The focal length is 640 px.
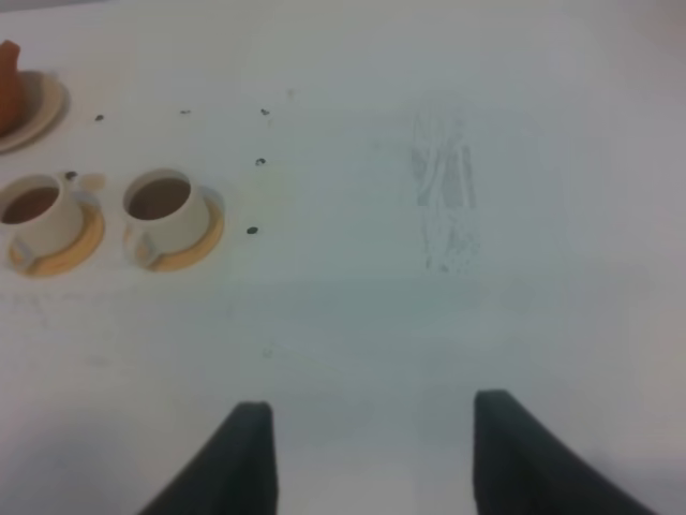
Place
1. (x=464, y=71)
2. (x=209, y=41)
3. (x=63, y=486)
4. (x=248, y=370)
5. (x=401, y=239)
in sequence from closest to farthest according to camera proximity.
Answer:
1. (x=63, y=486)
2. (x=248, y=370)
3. (x=401, y=239)
4. (x=464, y=71)
5. (x=209, y=41)

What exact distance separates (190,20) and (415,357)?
1.493 ft

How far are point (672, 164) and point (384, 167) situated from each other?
20.6 centimetres

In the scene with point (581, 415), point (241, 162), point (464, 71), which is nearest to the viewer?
point (581, 415)

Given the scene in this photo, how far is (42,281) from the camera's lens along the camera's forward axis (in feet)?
1.545

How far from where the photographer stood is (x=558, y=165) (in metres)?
0.479

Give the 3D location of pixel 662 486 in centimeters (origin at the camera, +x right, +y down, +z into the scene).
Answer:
(4.9, 3.4, 10.0)

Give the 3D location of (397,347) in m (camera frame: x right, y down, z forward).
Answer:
(0.035, 0.053, 0.401)

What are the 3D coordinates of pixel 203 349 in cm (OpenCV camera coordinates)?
(-8.9, 5.6, 41.7)

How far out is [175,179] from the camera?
1.532 ft

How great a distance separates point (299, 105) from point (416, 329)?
0.819 feet

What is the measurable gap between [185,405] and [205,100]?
0.299 meters

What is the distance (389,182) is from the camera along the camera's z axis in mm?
490

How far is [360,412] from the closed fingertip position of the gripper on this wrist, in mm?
264

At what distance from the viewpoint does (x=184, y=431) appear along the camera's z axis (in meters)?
0.383

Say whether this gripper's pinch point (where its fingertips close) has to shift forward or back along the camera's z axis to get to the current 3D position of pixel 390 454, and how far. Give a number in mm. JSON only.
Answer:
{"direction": "forward", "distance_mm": 240}

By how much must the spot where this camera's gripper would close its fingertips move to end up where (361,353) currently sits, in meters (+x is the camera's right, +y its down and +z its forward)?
(0.008, 0.026, 0.282)

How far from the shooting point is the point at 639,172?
46.5cm

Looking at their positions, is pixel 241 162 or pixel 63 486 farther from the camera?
pixel 241 162

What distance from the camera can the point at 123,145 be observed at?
1.823 feet

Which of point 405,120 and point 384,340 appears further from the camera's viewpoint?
point 405,120

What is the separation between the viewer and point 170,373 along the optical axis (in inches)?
16.10

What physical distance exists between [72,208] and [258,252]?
14.1 cm

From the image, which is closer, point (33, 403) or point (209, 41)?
point (33, 403)

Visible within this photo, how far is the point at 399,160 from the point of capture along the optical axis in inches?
19.82

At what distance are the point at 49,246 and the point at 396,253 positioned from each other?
24.7cm

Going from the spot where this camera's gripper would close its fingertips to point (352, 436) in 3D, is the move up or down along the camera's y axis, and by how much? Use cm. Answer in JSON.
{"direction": "down", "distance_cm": 6.8}
